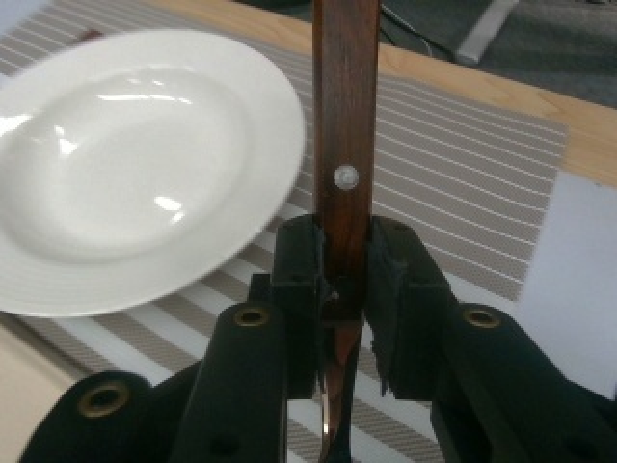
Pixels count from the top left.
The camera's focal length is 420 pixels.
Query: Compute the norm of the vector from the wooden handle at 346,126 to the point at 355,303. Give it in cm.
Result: The point at 355,303 lies at a distance from the wooden handle at 346,126 of about 3.7 centimetres.
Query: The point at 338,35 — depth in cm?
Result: The distance between the lens and the point at 338,35 is 8.0 centimetres.
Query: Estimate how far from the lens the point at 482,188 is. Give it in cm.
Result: The point at 482,188 has a depth from the camera of 25.2 centimetres.
